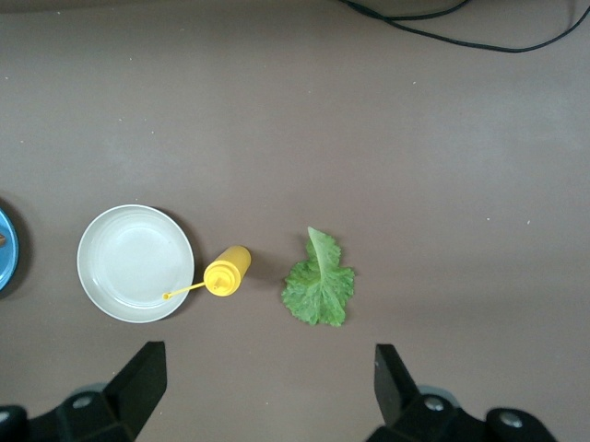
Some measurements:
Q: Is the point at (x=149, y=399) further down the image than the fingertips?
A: Yes.
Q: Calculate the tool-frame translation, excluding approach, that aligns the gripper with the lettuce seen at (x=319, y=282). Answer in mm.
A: Move 50 mm to the right and 84 mm down.
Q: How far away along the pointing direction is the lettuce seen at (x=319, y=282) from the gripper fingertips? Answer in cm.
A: 40.5 cm in the pointing direction.
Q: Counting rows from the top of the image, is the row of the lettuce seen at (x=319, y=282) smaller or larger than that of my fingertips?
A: The row number is smaller for the lettuce seen at (x=319, y=282).
